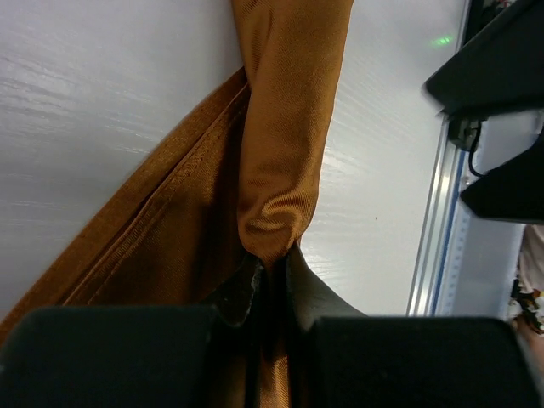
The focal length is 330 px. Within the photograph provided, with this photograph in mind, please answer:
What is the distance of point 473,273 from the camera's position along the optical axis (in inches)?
17.67

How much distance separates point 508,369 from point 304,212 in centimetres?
10.1

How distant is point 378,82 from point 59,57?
0.577 ft

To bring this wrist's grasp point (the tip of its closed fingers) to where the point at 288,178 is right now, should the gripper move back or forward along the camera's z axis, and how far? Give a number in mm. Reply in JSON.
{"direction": "back", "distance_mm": 27}

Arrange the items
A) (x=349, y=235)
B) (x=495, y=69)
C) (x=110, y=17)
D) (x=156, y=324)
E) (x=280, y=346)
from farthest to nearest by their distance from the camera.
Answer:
(x=349, y=235) > (x=280, y=346) > (x=110, y=17) > (x=495, y=69) > (x=156, y=324)

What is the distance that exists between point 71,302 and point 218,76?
0.298 ft

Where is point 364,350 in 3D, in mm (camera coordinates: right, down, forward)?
(9, 14, 32)

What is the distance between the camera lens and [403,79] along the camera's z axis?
0.232m

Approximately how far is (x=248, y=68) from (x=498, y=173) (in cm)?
10.2

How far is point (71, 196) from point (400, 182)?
222 millimetres

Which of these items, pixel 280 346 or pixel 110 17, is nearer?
pixel 110 17

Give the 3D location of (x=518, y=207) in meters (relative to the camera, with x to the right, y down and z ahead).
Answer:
(0.084, 0.001, 0.114)

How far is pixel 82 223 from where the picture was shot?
0.099 metres

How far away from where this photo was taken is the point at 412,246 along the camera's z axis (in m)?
0.290

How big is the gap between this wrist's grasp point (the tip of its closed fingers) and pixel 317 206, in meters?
0.044

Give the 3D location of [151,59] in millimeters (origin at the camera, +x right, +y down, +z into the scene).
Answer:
(-40, -47, 106)

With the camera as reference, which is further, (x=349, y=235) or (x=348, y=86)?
(x=349, y=235)

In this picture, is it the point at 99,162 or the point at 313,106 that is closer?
the point at 99,162

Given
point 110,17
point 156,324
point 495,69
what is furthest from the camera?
point 110,17

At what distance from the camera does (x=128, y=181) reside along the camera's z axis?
4.18 inches

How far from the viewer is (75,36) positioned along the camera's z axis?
9.1 cm

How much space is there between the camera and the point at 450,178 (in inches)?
12.99

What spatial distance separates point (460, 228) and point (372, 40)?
0.264m

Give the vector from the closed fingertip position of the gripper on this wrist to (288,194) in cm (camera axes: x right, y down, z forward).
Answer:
(0.6, -2.3, -2.7)

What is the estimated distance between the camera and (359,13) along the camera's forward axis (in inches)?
7.26

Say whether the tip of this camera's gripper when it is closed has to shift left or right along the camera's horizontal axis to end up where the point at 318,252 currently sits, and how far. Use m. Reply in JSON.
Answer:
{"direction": "right", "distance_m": 0.025}

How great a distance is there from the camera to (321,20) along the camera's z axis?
0.122 metres
